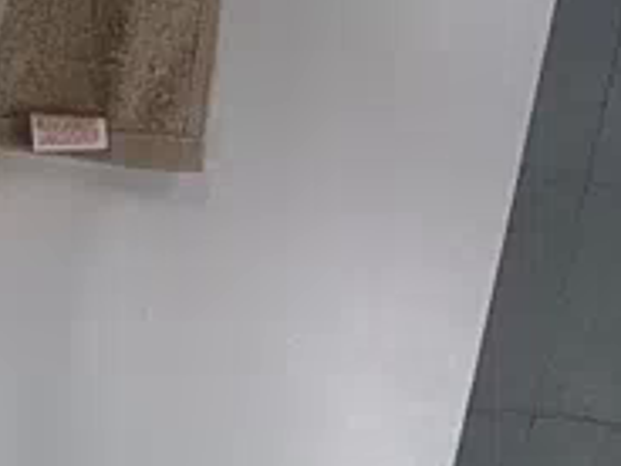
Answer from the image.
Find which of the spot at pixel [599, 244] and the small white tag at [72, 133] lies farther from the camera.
The spot at pixel [599, 244]
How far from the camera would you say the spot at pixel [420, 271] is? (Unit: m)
0.344 metres
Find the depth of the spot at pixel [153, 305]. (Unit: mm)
297 millimetres
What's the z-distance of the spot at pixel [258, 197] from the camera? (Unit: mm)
310 millimetres
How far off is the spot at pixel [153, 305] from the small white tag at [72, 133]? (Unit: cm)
7.9 centimetres
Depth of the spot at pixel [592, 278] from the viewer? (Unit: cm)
143.2 centimetres
